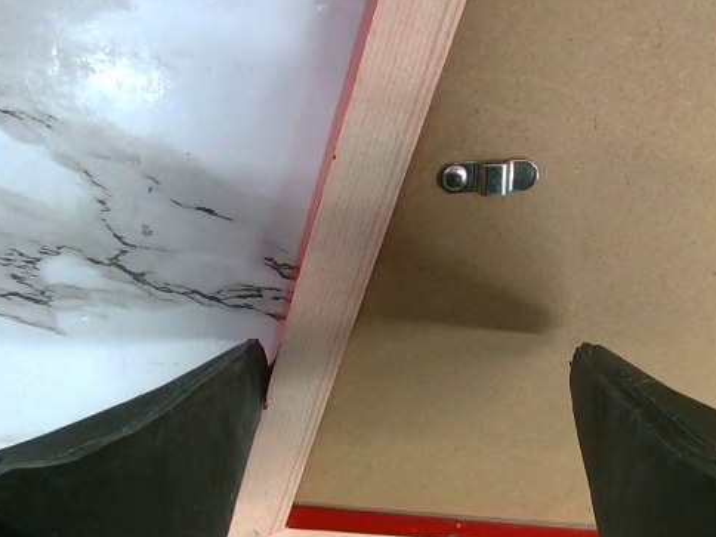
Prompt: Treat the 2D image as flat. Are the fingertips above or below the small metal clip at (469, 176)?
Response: below

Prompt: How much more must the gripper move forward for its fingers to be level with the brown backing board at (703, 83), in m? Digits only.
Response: 0.041

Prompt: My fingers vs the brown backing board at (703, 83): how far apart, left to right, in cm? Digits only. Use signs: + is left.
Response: -6.6

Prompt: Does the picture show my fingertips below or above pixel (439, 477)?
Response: above

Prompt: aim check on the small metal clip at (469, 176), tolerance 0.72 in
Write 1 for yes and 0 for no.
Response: 0

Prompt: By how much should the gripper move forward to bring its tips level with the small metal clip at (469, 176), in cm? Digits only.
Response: 2.6

